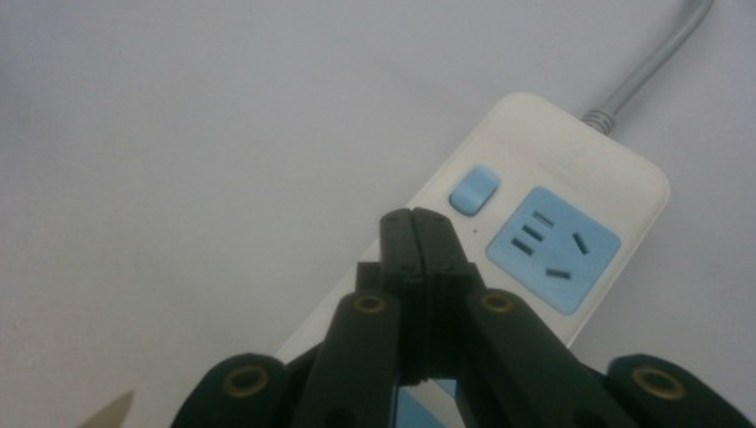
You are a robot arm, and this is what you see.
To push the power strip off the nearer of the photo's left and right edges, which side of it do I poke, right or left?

Left

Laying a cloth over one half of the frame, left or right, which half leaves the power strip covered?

Right

